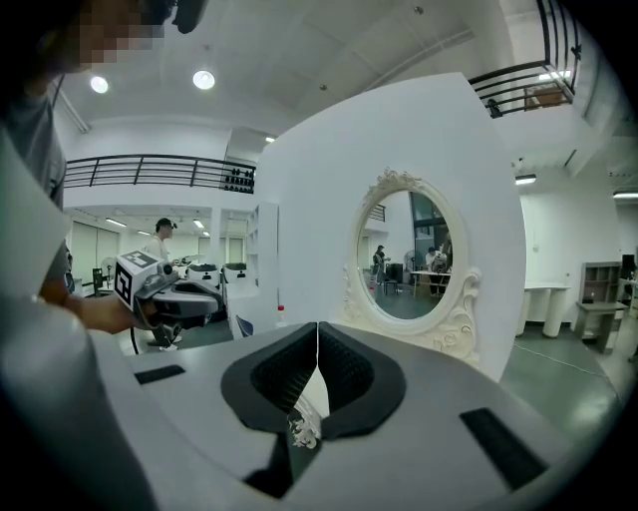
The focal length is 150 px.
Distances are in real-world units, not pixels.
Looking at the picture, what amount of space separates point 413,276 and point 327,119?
1.332 meters

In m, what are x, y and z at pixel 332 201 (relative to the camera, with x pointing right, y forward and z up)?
(0.079, 0.951, 0.341)

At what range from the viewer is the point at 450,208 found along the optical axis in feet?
1.342

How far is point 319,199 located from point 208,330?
2634mm

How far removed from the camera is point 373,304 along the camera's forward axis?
70.9cm

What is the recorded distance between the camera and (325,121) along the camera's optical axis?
3.386ft

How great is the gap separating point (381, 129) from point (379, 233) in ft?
1.776

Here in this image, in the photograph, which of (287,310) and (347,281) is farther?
(287,310)

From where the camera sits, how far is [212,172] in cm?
316.5

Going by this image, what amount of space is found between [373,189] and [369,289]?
19.56 inches

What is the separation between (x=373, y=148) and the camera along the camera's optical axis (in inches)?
26.01

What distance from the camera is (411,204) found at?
0.555 metres

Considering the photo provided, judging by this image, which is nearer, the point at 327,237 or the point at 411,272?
the point at 411,272

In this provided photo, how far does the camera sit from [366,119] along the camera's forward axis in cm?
68.4

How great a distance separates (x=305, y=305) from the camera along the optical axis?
124.7 cm

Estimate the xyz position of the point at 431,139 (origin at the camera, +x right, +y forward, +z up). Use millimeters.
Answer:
(436, 428, 450)

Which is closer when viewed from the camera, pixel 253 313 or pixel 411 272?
pixel 411 272
